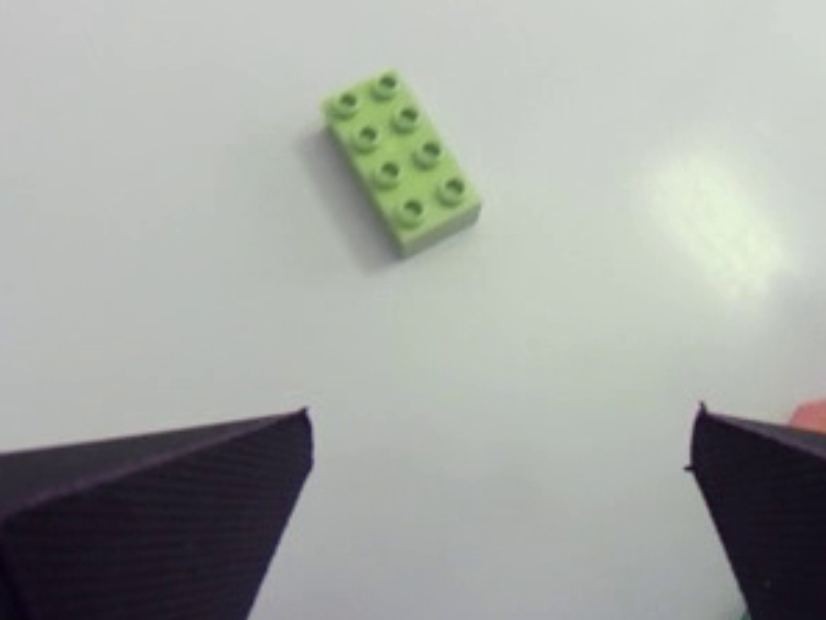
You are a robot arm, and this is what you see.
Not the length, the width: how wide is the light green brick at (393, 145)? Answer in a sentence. The width across the light green brick at (393, 145) works out to 3 cm.
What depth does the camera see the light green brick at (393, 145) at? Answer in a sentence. The camera sees the light green brick at (393, 145) at a depth of 21 cm.
